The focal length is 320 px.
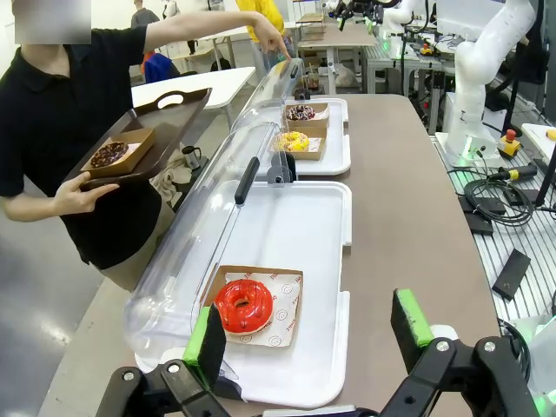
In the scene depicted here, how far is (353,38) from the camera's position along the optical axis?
216.4cm

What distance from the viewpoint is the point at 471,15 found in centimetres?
171.6

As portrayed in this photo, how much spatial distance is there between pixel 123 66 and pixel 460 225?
824 mm

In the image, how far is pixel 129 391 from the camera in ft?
0.255

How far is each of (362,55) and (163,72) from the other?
2101 millimetres

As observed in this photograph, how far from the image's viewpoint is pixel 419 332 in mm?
96

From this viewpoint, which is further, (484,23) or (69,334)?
(484,23)

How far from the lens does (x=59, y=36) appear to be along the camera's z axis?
0.413 meters

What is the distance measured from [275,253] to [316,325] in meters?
0.159

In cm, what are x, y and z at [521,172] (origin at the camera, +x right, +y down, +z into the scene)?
(80.6, -13.4, 81.4)

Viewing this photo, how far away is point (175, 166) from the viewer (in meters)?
1.753

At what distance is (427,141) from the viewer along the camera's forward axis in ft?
2.630

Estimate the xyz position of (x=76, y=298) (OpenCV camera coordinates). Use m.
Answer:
(-1.230, 0.523, 1.614)

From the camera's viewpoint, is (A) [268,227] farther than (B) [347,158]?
No

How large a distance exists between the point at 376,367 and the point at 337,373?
6.2 centimetres

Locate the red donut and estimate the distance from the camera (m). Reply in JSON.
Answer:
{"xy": [244, 304], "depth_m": 0.458}

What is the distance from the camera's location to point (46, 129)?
472 millimetres

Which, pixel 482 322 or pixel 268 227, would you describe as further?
pixel 268 227
